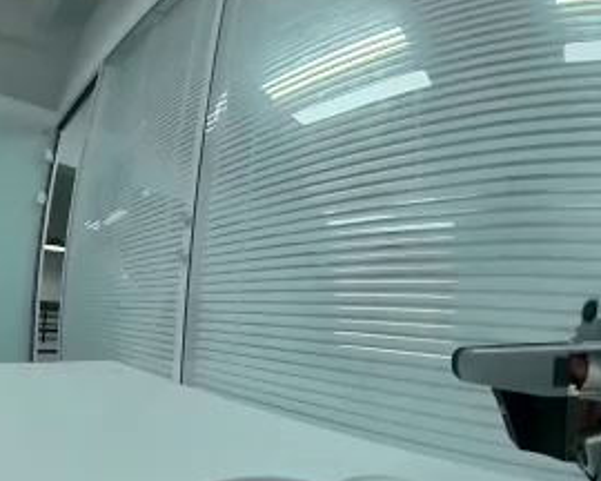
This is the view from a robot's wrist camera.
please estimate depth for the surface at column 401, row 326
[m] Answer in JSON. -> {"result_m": 0.516}
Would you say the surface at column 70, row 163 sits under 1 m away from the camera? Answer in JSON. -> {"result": false}
